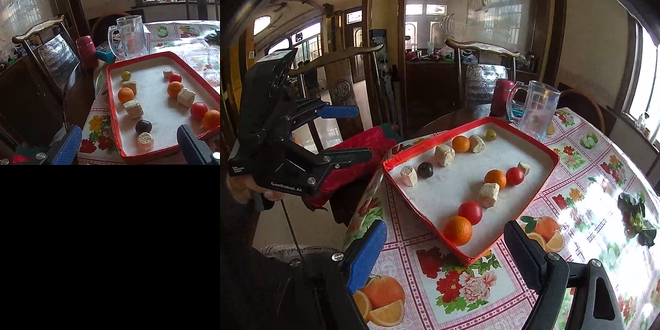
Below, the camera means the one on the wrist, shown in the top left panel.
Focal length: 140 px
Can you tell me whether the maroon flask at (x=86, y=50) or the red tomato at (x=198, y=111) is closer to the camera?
the red tomato
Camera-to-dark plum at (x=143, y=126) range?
22.6 cm
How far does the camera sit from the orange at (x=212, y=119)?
19.4 cm
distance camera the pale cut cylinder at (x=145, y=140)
19.8 cm
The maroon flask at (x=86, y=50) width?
7.0 cm
